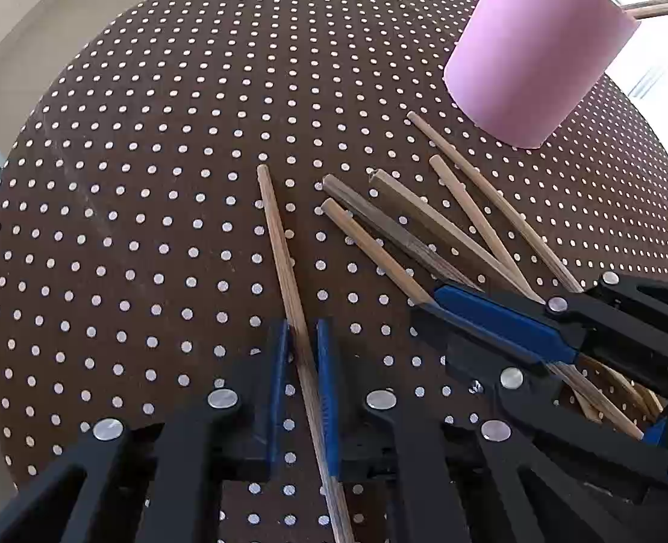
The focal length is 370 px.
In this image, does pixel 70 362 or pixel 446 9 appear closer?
pixel 70 362

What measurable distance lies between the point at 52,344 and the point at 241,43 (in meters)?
0.20

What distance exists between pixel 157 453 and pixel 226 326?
0.08 m

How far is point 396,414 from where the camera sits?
7.9cm

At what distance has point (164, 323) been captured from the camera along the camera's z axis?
5.19 inches

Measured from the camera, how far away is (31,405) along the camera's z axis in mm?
106

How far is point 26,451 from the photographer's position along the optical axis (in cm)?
9.8

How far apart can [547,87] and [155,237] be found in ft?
0.69

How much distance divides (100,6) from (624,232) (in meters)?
1.80

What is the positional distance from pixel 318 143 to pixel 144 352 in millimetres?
124

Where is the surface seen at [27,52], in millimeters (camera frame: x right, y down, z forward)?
(-1184, -827, 885)

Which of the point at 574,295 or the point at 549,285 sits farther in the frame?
the point at 549,285

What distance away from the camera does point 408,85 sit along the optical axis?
0.675 ft

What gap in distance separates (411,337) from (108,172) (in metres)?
0.15

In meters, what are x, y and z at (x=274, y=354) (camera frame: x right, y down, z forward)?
(-0.016, 0.023, 0.098)

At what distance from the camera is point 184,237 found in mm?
145

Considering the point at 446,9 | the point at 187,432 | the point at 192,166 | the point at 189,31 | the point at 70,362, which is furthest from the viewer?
the point at 446,9

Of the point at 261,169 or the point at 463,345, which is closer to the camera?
the point at 463,345

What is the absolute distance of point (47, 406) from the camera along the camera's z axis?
0.355 ft

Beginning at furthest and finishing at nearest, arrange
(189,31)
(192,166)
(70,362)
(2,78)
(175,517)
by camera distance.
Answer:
1. (2,78)
2. (189,31)
3. (192,166)
4. (70,362)
5. (175,517)

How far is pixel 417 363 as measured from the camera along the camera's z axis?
148 millimetres

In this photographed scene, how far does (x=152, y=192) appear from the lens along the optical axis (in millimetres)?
149

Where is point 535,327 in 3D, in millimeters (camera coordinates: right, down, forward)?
(70, 21, 115)
